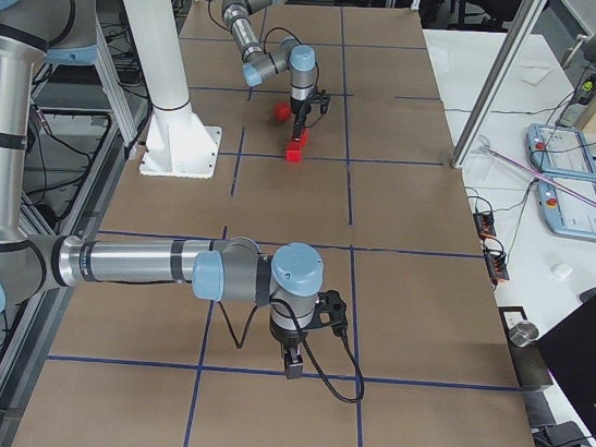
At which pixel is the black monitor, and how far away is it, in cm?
(583, 353), 86.1 cm
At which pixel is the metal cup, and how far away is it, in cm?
(521, 335), 108.5 cm
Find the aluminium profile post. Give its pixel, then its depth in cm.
(525, 16), 101.9 cm
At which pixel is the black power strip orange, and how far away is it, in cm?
(484, 221), 138.7 cm
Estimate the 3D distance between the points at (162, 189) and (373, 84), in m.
1.02
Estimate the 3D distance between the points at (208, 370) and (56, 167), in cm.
204.5
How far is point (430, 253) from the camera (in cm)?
123.0
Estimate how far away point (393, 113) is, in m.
1.63
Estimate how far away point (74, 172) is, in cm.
245.1
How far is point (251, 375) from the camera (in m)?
1.01
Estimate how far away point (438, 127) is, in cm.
157.8
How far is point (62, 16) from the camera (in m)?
0.60
